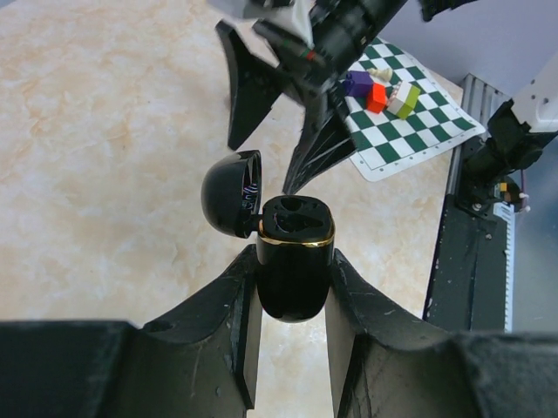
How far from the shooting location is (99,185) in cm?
44.2

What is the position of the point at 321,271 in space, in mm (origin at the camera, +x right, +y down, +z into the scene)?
(12, 17, 106)

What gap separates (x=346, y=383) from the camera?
0.078 metres

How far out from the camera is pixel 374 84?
65.8cm

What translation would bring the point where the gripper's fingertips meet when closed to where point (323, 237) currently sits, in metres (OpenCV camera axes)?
(0.007, -0.011, -0.045)

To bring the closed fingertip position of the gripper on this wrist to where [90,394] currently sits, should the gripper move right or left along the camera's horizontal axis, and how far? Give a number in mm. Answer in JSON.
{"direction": "left", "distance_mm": 21}

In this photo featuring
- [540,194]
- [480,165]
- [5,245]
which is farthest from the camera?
[540,194]

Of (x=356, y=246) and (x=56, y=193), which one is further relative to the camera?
(x=356, y=246)

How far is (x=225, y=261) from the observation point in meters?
0.441

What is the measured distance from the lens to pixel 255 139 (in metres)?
0.550

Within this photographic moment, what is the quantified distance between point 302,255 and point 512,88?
3.105ft

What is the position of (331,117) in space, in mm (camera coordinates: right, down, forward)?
(43, -74, 305)

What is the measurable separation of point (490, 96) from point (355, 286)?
0.893 metres

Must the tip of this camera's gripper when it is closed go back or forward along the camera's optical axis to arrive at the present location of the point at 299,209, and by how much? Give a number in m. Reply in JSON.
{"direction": "back", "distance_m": 0.033}

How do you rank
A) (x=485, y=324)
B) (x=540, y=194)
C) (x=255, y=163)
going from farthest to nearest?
1. (x=540, y=194)
2. (x=485, y=324)
3. (x=255, y=163)

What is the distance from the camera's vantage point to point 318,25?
0.305 m

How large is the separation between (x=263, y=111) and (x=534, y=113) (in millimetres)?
387

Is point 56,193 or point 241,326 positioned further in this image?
point 56,193

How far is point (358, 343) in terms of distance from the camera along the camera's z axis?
65 millimetres

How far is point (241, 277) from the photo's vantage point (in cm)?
10.7

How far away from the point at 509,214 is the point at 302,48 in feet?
1.745

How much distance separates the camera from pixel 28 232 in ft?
1.288

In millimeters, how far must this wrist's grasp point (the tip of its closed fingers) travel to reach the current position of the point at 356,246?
373

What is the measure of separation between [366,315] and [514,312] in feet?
1.843

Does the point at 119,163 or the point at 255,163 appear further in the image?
the point at 119,163

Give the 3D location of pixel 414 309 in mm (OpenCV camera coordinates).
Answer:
(177, 131, 483)

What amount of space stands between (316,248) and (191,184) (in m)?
0.399
